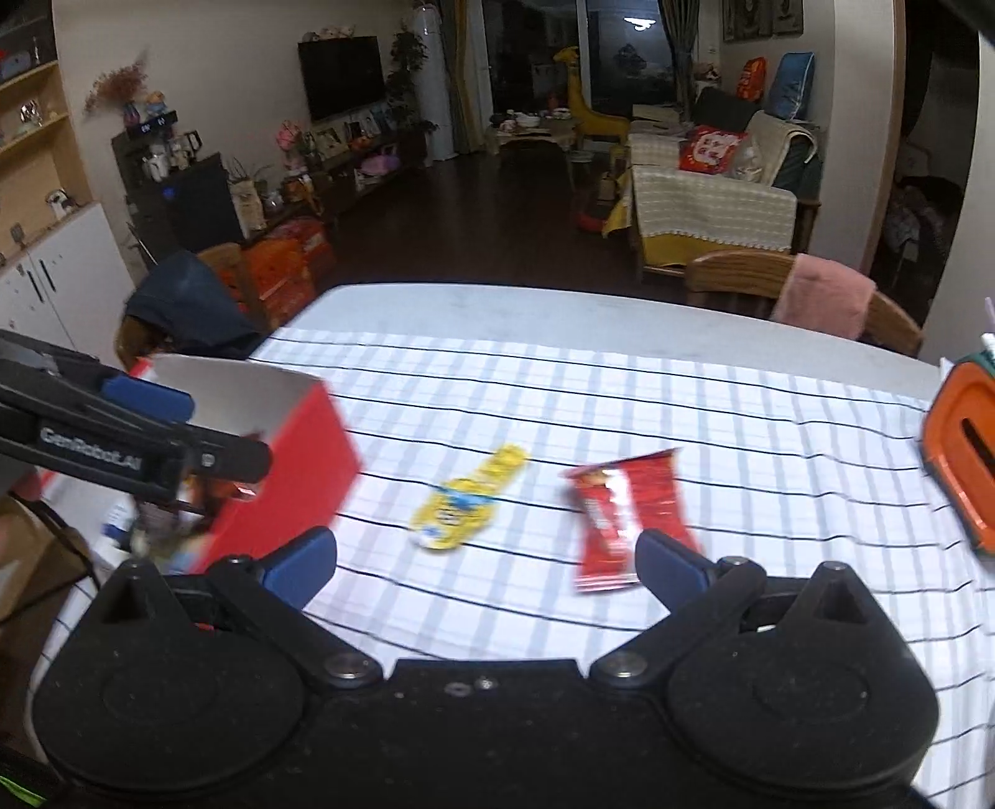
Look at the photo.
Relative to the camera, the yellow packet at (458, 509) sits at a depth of 35.4 cm.
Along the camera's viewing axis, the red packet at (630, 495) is 32.1 cm out.
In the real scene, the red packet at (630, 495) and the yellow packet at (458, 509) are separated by 13.0 cm, point to point.
